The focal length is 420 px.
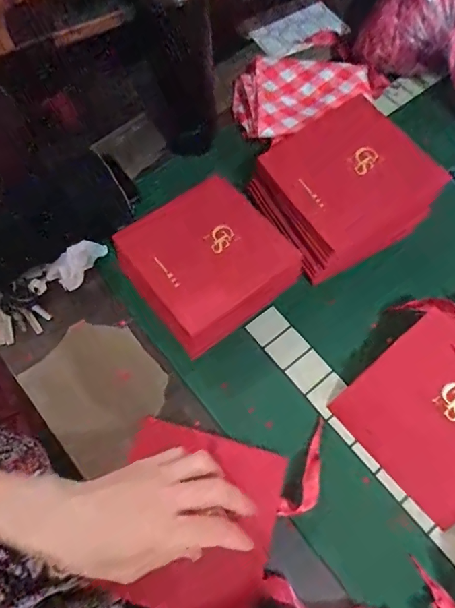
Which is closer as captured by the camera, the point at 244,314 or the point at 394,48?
the point at 244,314

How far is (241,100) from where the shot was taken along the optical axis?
548 millimetres

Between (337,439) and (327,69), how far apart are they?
0.457 metres

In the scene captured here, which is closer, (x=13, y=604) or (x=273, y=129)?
(x=13, y=604)

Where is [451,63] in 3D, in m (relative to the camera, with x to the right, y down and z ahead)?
(0.275, -0.295, 0.518)

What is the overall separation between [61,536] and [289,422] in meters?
0.209

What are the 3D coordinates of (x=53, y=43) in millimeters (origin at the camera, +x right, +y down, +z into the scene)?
(-171, -255, 414)

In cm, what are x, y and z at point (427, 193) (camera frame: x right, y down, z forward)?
(20.2, -11.2, 42.7)

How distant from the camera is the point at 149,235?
435mm

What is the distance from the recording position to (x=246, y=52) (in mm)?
628

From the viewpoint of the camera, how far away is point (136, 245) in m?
0.436

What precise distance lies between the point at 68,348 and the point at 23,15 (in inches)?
12.46

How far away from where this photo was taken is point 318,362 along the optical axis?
42.8cm

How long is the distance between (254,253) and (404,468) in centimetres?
24.5

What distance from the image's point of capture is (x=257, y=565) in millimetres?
344

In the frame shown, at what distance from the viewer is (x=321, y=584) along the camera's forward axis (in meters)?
0.357

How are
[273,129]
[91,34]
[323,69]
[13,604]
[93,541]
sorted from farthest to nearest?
[323,69]
[273,129]
[91,34]
[13,604]
[93,541]

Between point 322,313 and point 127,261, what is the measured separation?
212mm

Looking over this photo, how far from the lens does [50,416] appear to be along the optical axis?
429 mm

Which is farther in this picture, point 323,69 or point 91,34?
point 323,69

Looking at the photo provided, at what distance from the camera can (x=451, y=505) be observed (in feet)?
1.191

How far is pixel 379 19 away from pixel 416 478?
1.757ft

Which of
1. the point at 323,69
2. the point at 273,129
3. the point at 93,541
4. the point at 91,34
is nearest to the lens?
the point at 93,541
